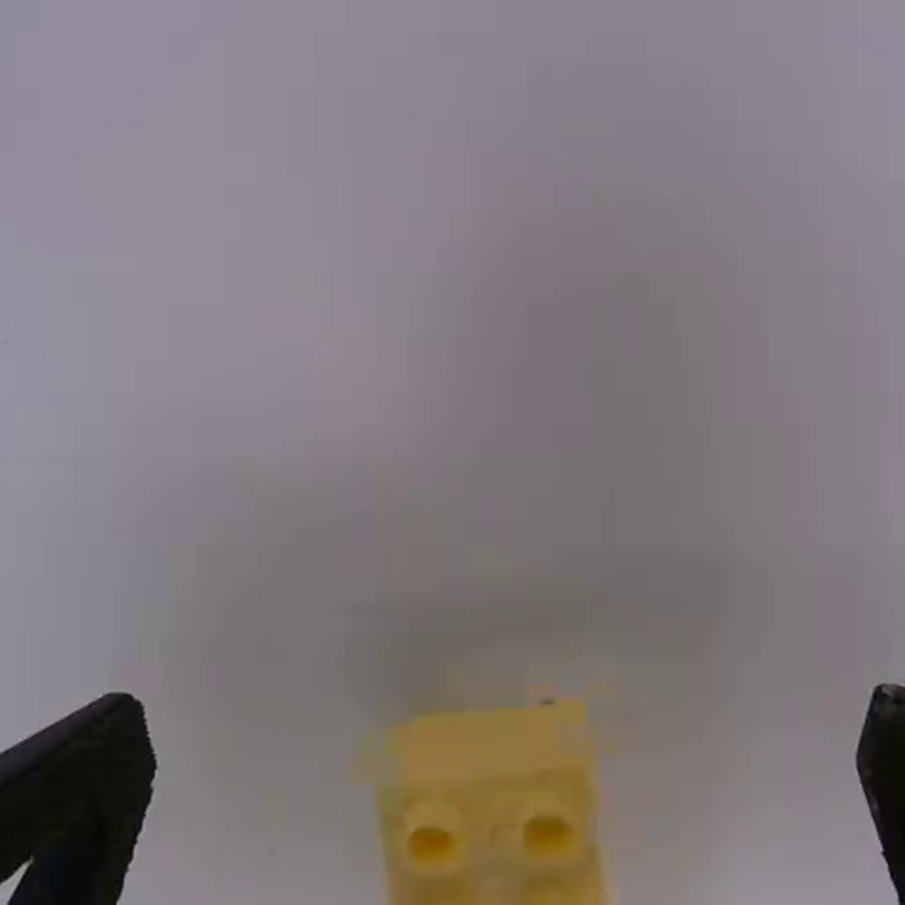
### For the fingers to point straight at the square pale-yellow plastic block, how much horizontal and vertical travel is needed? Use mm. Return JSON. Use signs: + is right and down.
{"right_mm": -2, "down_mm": 11}

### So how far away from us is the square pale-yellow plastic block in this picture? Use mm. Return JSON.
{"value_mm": 100}

